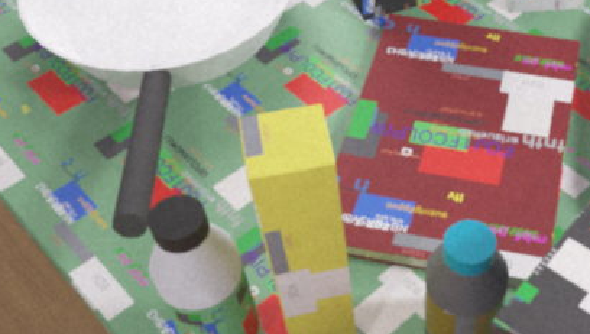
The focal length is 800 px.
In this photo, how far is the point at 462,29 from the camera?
68.8 centimetres

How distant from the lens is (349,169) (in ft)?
1.975

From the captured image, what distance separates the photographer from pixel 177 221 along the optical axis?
1.420 ft

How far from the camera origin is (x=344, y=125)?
0.651 m

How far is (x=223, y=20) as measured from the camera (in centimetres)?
74.2

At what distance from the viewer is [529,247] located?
0.538 m
